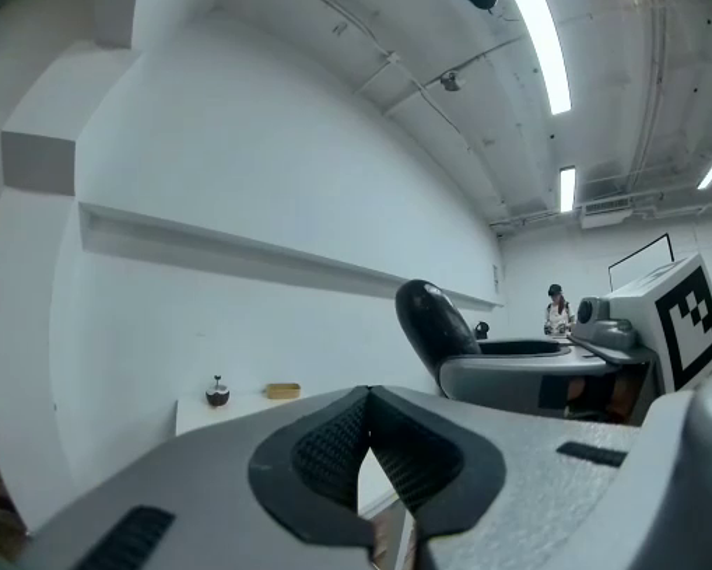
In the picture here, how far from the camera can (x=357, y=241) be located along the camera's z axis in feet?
4.46

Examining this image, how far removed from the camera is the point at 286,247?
1034 millimetres

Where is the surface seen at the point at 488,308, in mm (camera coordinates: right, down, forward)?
(2503, 456, 3551)

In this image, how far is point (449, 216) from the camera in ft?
8.07

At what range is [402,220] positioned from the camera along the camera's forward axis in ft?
5.69

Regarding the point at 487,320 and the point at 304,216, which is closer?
the point at 304,216

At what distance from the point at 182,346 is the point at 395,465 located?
43.34 inches

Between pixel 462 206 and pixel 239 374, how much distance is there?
3324 millimetres

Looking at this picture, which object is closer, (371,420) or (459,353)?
(371,420)

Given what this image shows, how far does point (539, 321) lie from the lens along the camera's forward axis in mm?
3541

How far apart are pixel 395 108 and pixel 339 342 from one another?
2.18 m

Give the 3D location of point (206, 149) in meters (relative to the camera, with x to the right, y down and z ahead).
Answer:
(-0.712, -0.636, 0.778)

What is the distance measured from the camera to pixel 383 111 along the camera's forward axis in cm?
175.6

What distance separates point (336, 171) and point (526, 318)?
476.1 centimetres

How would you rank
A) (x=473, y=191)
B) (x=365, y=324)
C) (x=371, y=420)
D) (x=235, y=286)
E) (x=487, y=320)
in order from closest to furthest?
1. (x=371, y=420)
2. (x=235, y=286)
3. (x=365, y=324)
4. (x=473, y=191)
5. (x=487, y=320)

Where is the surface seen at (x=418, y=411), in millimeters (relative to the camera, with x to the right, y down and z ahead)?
(25, 52, 77)

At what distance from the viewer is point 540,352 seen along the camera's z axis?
5.04 inches

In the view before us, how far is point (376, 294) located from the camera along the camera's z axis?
5.380 feet

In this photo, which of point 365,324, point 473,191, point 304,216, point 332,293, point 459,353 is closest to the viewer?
point 459,353

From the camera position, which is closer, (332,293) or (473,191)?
(332,293)

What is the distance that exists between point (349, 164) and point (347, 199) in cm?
29.7

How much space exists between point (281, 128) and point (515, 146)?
2.95 meters

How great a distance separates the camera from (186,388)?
30.55 inches
